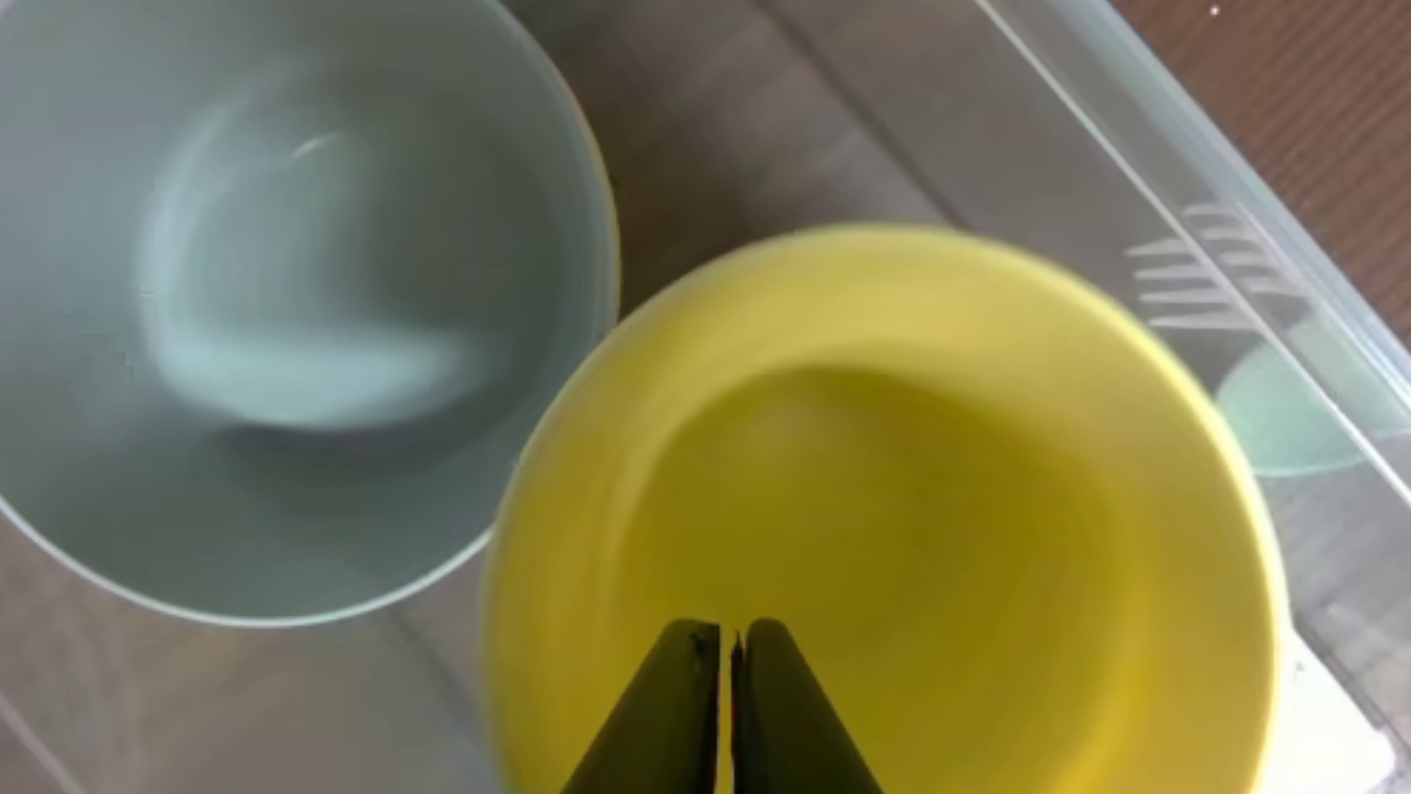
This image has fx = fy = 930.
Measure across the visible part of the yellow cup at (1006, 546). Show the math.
Physical size ≈ 9.1 cm
Edge pixels: (507, 503), (1278, 570)
Size in pixels = √((1278 − 507)² + (570 − 503)²) = 774 px
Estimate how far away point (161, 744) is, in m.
0.229
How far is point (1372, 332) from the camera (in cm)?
20.0
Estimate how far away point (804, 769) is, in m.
0.063
